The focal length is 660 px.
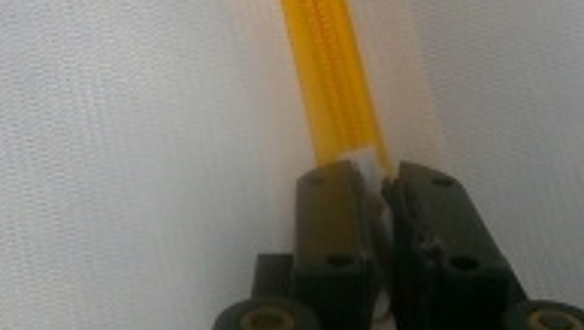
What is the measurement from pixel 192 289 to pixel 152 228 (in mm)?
12

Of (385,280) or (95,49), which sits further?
(95,49)

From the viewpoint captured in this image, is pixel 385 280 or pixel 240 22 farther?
pixel 240 22

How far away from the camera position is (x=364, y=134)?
0.10m

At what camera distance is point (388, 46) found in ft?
0.38

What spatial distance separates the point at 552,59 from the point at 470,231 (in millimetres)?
55

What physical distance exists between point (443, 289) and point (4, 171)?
78mm

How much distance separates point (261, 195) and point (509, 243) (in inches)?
1.87

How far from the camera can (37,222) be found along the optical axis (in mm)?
112

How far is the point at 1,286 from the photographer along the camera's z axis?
111 mm

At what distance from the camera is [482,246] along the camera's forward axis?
0.07 m

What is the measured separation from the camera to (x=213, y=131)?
0.12 metres

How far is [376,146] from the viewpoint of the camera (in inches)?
3.90

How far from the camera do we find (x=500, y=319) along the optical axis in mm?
71

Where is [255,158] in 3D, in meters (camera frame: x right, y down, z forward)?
(-0.006, -0.001, 0.103)

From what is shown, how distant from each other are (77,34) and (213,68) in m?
0.02

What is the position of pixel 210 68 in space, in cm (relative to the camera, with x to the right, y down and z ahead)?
(-1.4, -1.7, 11.6)

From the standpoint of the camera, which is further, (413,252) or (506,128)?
(506,128)

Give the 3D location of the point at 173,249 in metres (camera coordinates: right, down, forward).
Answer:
(-0.020, 0.015, 0.114)

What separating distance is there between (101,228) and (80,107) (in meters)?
0.02

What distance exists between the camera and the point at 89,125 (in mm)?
114
